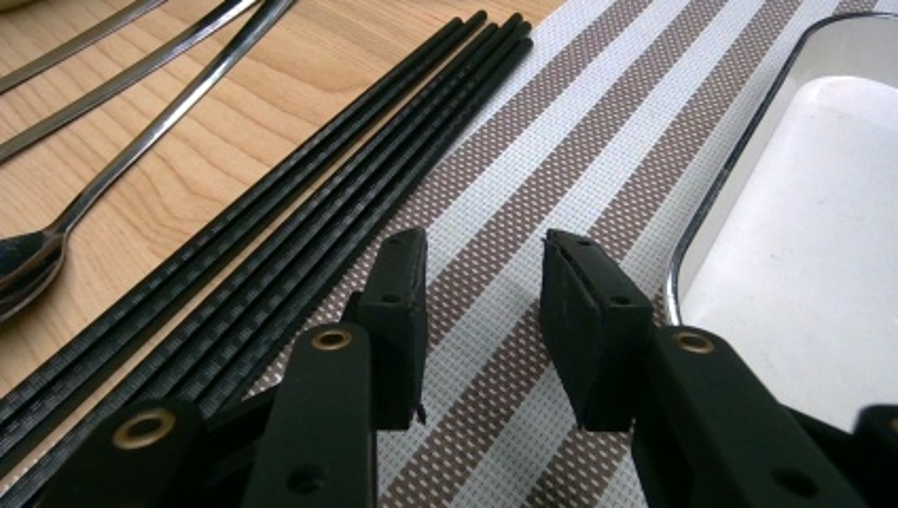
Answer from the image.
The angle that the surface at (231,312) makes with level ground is 3°.
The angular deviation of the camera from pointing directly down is 30°.
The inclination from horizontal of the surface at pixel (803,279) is 1°.
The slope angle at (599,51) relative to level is 1°.
